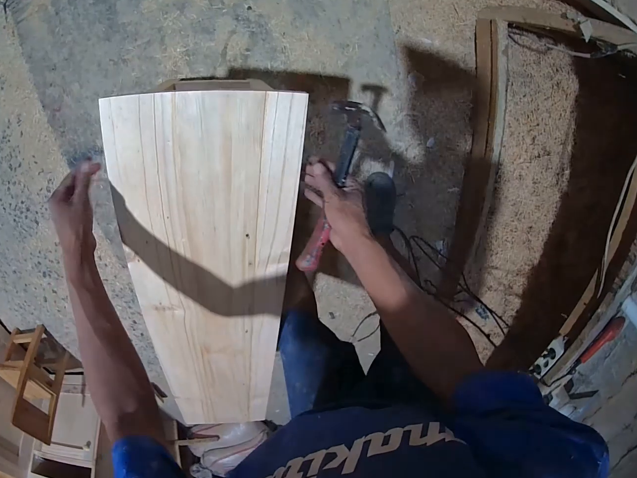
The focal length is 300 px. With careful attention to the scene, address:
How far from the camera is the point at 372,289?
0.423m

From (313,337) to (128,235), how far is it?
0.455 metres

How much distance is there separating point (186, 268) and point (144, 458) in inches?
13.66

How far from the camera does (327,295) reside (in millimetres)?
1332

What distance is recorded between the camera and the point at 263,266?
55.1cm

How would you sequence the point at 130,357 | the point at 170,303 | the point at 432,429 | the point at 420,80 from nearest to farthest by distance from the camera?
the point at 432,429, the point at 130,357, the point at 170,303, the point at 420,80

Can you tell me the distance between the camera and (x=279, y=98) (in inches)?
15.24

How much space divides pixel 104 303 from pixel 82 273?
5.1cm

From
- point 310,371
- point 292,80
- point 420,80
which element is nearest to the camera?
point 310,371

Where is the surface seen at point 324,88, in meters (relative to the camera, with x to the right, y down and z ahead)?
(0.031, -0.431, 0.803)

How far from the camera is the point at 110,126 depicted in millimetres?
332

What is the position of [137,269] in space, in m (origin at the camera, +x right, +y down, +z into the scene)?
(-0.326, 0.059, 0.480)

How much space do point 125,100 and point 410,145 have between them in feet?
2.981

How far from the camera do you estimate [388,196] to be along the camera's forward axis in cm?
101.3

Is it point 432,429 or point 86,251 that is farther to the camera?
point 86,251

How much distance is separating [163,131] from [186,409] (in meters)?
0.912

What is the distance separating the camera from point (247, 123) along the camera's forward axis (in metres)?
0.394

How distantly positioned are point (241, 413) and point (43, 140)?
115.7 cm

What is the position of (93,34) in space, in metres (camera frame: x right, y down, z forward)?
(-0.578, -0.564, 0.505)

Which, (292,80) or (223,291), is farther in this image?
(292,80)

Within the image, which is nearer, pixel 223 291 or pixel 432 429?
pixel 432 429

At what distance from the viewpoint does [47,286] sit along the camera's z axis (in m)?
0.897

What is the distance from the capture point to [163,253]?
18.70 inches
